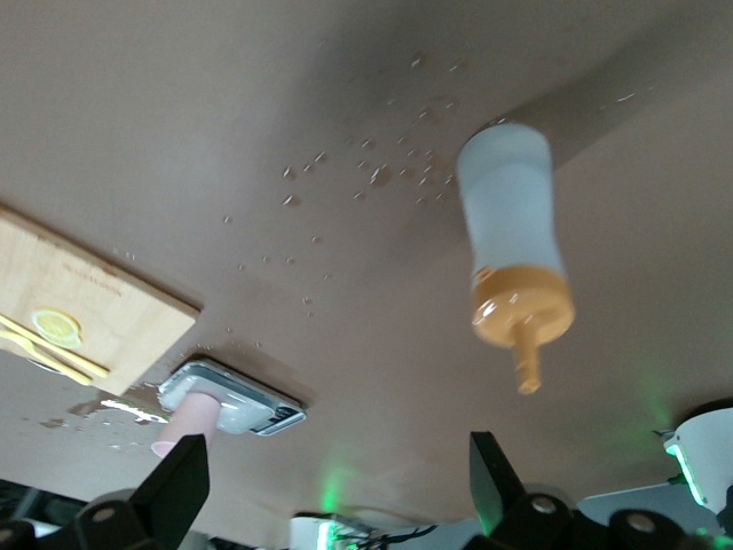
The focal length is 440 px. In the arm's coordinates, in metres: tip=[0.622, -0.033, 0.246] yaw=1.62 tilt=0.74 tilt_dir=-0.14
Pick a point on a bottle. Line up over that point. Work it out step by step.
Bottle: pixel (513, 218)
Spot straight below the gripper: (405, 110)
Offset right in the picture ~ 0.078 m
Offset up in the picture ~ -0.019 m
Picture right, in the arm's axes = (cos(yaw), sin(yaw)) = (cos(1.62), sin(1.62)) = (-0.049, 0.999)
Picture up, in the arm's axes = (-sin(yaw), cos(yaw)) = (-0.999, -0.049)
Move = offset right * picture right + offset up * picture up = 0.078 * (-0.049, 0.999) + (-0.019) * (-0.999, -0.049) = (0.015, 0.079) m
Target = tip + move = (0.622, -0.033) + (0.015, 0.079) = (0.637, 0.046) m
Distance to move = sqrt(0.015**2 + 0.079**2) = 0.080 m
Lined up to begin with (within 0.02 m)? 0.080 >= 0.02, so no
